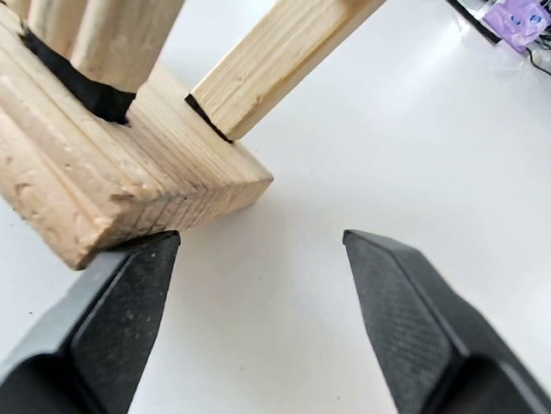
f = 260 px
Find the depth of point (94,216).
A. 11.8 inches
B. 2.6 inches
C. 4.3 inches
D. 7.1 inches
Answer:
B
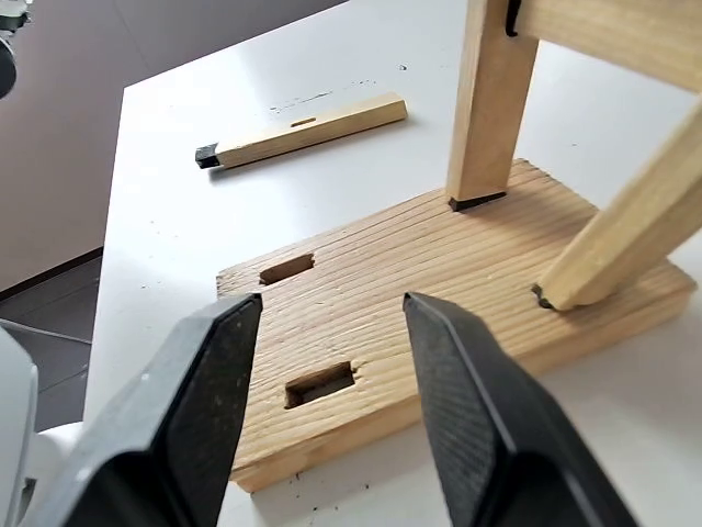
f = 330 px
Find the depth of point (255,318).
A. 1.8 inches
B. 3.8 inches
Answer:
B
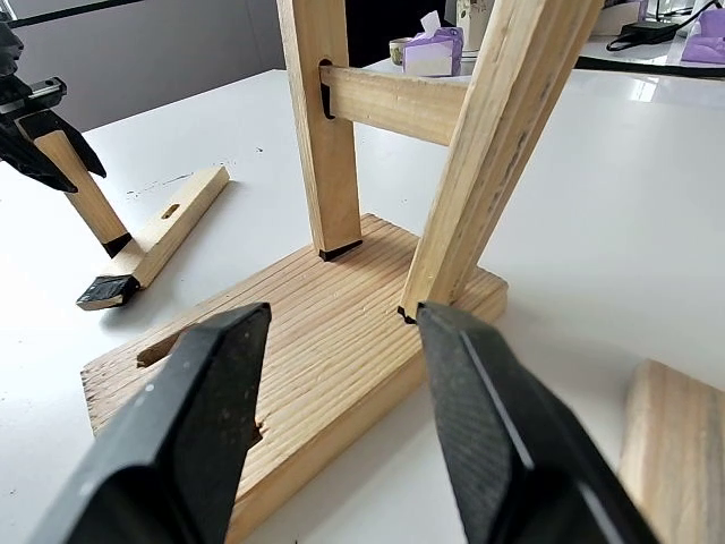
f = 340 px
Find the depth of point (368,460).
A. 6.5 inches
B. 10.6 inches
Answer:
A
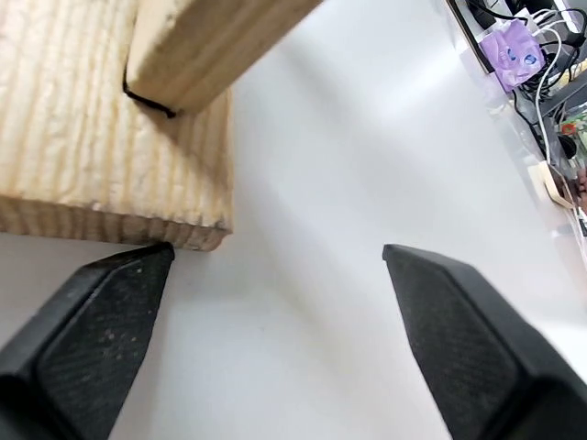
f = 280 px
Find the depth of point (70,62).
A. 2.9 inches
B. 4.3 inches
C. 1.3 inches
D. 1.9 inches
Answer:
A
